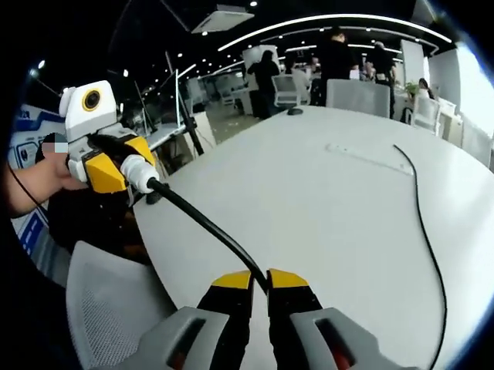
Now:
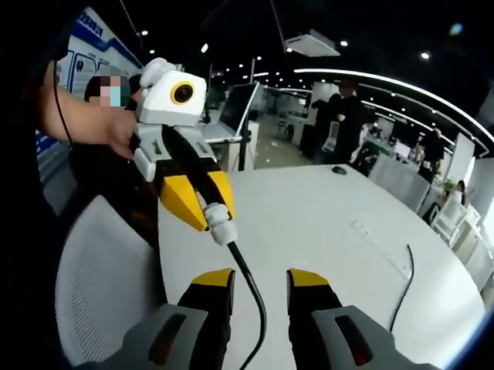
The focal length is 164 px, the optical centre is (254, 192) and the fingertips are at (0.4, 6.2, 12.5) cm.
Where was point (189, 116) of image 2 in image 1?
[105, 116]
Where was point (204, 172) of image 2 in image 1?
[122, 143]
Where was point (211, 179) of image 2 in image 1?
[128, 145]
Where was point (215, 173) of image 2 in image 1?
[132, 140]
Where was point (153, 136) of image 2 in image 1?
[80, 146]
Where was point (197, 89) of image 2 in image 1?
[102, 89]
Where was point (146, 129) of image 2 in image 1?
[74, 145]
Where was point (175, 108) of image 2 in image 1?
[90, 115]
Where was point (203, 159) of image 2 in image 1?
[122, 138]
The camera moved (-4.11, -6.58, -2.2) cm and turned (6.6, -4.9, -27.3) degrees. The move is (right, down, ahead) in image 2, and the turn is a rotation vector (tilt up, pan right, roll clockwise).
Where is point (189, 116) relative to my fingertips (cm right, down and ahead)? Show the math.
Match in image 1: (105, 116)
Lens distortion: too large to triangulate
Depth by eye: about 17.3 cm
Right of the camera: about -7.9 cm
Down from the camera: about -9.2 cm
Offset = (right, down, depth) - fingertips = (-7.9, -9.2, 17.3) - (0.4, 6.2, 12.5) = (-8.3, -15.4, 4.8) cm
Is that point where the fingertips would close? no
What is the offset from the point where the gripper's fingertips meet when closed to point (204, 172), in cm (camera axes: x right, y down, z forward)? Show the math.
Match in image 1: (122, 143)
Lens distortion: too large to triangulate
Depth by eye: about 15.0 cm
Right of the camera = (x - centre x) * depth / focal length = (204 - 254) * 15.0 / 164 = -4.6 cm
Down from the camera = (y - centre y) * depth / focal length = (172 - 192) * 15.0 / 164 = -1.8 cm
Offset = (right, down, depth) - fingertips = (-4.6, -1.8, 15.0) - (0.4, 6.2, 12.5) = (-5.0, -8.0, 2.5) cm
Is that point where the fingertips would close? no
